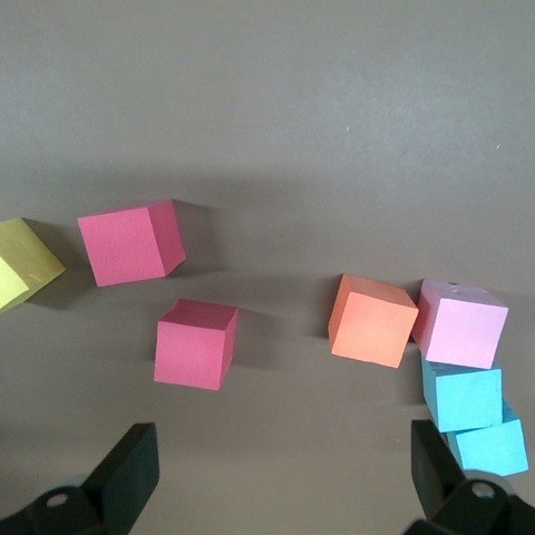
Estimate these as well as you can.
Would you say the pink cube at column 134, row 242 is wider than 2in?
yes
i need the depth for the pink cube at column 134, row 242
about 13.8in
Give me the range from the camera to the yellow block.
about 14.1in
